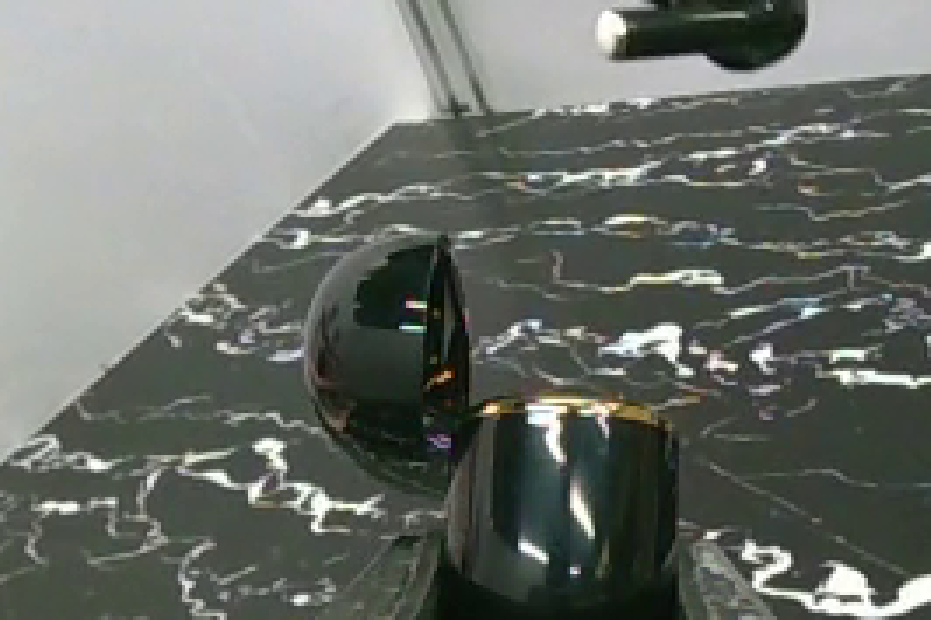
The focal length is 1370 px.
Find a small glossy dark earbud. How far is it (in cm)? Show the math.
Position in the image: (383, 338)
Edges: (388, 239), (388, 481)
Apparent size = 481 - 239 = 242 px
Real size: about 2.4 cm
Distance from the camera = focal length * real size / apparent size = 1370 * 2.4 / 242 = 13.6 cm
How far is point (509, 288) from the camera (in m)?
0.721
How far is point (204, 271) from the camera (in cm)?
86.8
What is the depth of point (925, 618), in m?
0.438
